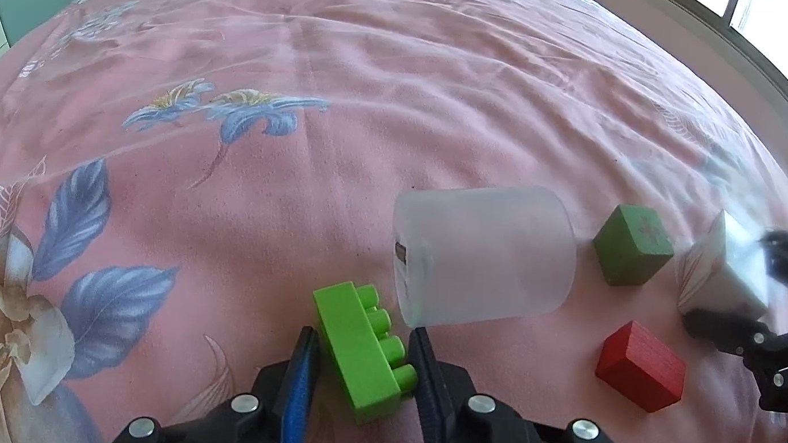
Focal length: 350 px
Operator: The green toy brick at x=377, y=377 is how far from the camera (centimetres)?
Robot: About 9.3 centimetres.
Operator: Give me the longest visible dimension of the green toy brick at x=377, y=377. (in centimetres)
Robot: Somewhere around 4.4 centimetres.
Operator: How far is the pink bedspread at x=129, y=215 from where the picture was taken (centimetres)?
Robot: I'd estimate 13.6 centimetres.
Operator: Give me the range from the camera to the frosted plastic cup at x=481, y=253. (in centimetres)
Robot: It's roughly 10.1 centimetres from the lens.
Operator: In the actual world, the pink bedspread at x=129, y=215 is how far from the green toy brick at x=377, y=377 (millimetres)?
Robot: Roughly 133 millimetres in a straight line.
